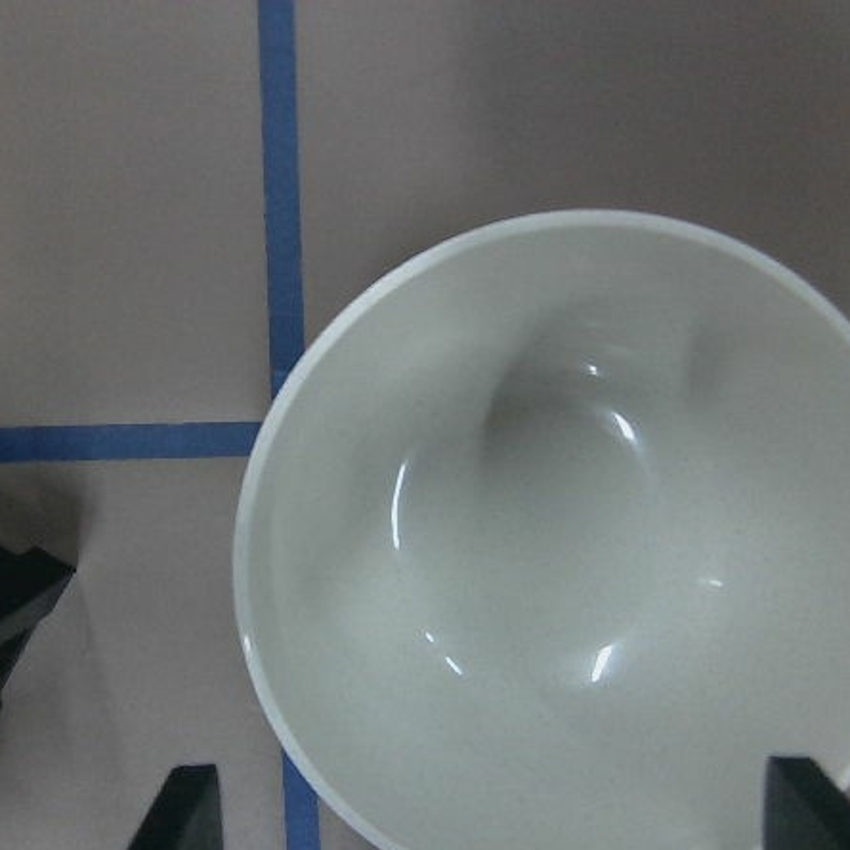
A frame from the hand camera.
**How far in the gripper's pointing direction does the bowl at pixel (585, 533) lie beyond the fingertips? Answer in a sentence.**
Along the tool axis, the bowl at pixel (585, 533) sits beyond the tool tip by 4 inches.

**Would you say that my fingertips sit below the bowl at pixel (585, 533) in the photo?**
Yes.

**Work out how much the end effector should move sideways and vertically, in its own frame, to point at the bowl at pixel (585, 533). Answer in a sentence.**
The sideways and vertical offset from the gripper's axis to the bowl at pixel (585, 533) is 1 inch right and 1 inch up.

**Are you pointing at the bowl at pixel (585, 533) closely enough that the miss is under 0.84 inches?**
no

